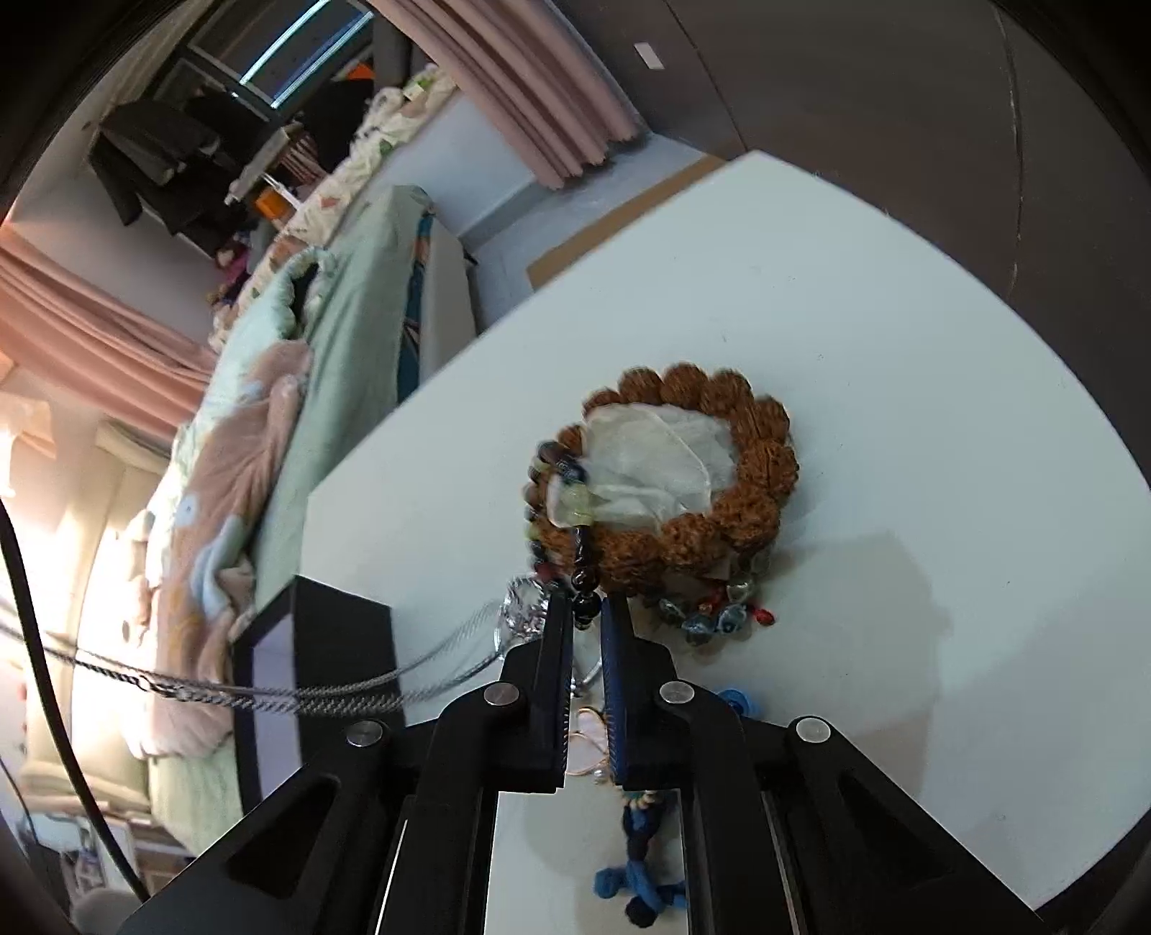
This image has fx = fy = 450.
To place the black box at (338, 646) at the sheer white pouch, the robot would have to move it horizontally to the right in the image.
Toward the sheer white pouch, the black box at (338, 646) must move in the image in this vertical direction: up.
